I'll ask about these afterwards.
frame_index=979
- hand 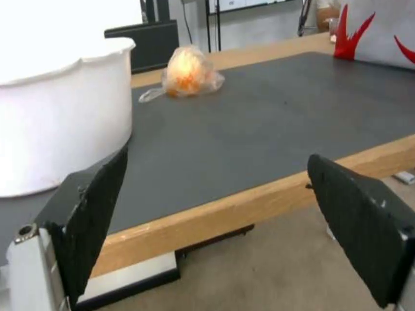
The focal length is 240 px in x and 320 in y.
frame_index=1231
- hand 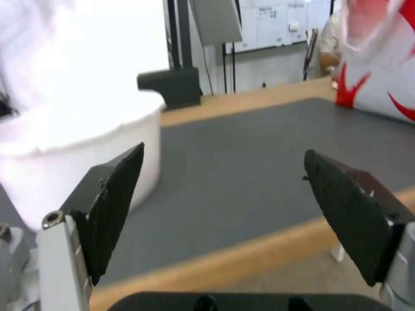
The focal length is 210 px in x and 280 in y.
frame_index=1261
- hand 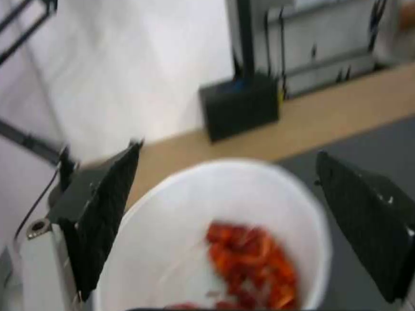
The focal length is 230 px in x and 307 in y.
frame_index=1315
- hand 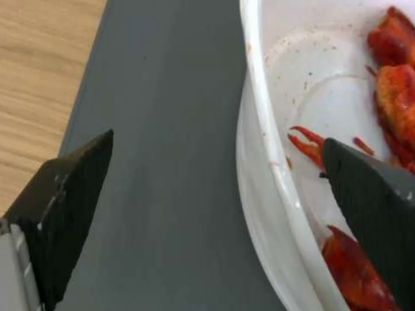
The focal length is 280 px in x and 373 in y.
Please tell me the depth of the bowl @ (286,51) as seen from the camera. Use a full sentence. In camera coordinates, the bowl @ (286,51) has a depth of 20.8 cm.
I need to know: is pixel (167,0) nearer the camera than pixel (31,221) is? No.
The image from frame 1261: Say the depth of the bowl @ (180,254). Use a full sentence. Seen from the camera, the bowl @ (180,254) lies at a depth of 33.3 cm.
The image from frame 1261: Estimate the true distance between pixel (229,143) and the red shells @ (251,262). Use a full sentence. Taking depth into account, pixel (229,143) and the red shells @ (251,262) are 35.7 cm apart.
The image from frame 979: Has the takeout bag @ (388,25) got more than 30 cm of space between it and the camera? Yes.
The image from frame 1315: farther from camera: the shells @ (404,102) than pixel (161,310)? Yes.
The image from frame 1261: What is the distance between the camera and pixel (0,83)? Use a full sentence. The camera sees pixel (0,83) at a depth of 60.3 cm.
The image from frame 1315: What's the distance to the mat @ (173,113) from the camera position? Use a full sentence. The depth at the mat @ (173,113) is 20.0 cm.
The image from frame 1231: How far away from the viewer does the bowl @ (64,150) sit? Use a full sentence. The bowl @ (64,150) appears at a camera distance of 21.6 cm.
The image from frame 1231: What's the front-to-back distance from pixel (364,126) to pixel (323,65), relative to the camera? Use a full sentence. Relative to pixel (364,126), pixel (323,65) is further back by 154.5 cm.
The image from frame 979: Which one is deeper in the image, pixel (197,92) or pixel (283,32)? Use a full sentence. Comparing pixel (283,32) with pixel (197,92), the object at greater depth is pixel (283,32).
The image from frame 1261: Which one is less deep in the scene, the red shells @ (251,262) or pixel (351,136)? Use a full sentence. Looking at the red shells @ (251,262) and pixel (351,136), the camera sits closer to the red shells @ (251,262).
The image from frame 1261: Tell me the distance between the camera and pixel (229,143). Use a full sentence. Along the camera's viewing axis, pixel (229,143) is 62.6 cm out.
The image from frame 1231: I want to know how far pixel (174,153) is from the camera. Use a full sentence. The range from the camera to pixel (174,153) is 42.1 cm.
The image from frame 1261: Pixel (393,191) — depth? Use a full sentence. Pixel (393,191) has a depth from the camera of 8.5 cm.
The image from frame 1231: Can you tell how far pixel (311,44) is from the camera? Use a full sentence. By my estimate, pixel (311,44) is 222.1 cm from the camera.
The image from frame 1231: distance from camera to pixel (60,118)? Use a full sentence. The z-distance from the camera to pixel (60,118) is 36.5 cm.
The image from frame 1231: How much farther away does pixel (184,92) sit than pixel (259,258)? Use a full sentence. Seen from the camera, pixel (184,92) lies further off than pixel (259,258) by about 47.8 cm.
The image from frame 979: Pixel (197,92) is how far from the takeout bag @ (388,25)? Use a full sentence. A straight line from the takeout bag @ (388,25) to pixel (197,92) would be 34.6 cm long.
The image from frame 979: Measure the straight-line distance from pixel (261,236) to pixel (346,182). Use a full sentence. The direct distance between pixel (261,236) and pixel (346,182) works out to 125.2 cm.
